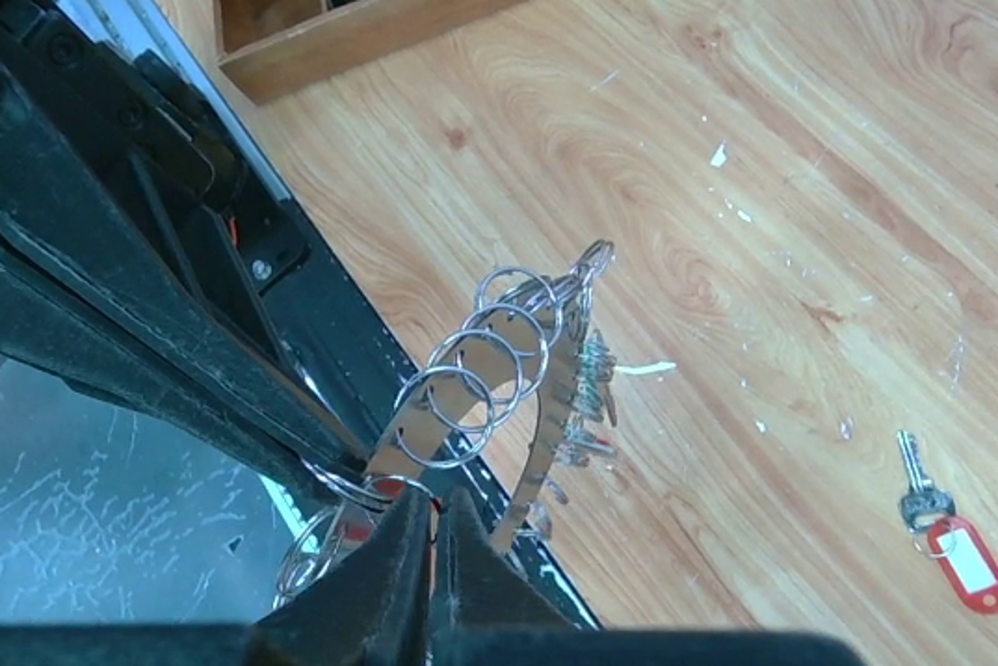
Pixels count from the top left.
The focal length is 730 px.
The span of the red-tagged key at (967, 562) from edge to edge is 2.2cm.
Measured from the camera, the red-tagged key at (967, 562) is 35.4cm away.
